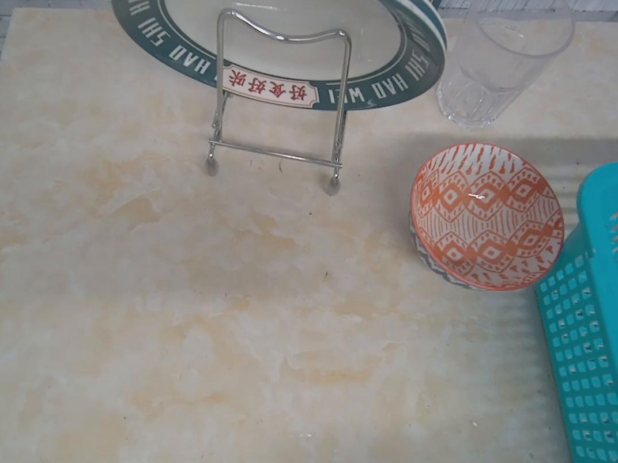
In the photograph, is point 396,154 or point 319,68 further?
point 396,154

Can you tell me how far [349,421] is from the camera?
0.939ft

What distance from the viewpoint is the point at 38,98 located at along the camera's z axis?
1.187ft

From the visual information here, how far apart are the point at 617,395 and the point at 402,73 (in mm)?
221

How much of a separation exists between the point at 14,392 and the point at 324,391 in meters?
0.235

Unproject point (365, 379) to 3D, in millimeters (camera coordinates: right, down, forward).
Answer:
(43, 110, 300)

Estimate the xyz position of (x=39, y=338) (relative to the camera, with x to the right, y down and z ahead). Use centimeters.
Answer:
(-21.2, 7.9, 27.7)

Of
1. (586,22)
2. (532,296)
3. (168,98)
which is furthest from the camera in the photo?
(586,22)

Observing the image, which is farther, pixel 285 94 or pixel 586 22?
pixel 586 22

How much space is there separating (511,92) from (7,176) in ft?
1.468

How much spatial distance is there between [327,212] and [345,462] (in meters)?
0.190

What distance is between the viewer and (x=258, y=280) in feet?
1.050

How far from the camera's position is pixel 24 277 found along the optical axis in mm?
294

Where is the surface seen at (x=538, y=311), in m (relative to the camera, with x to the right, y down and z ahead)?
(0.190, 0.065, 0.343)

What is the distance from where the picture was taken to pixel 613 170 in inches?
10.90

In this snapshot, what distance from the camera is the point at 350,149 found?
0.382 metres

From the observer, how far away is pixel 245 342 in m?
0.298

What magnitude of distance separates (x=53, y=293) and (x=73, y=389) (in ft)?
0.247

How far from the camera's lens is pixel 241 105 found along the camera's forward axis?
0.385 m

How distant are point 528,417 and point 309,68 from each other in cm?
30.0

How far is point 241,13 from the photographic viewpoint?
0.806 feet

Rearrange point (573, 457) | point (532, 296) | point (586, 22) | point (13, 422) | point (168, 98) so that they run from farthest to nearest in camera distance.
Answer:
point (586, 22), point (168, 98), point (532, 296), point (573, 457), point (13, 422)

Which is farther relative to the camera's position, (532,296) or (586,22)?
(586,22)
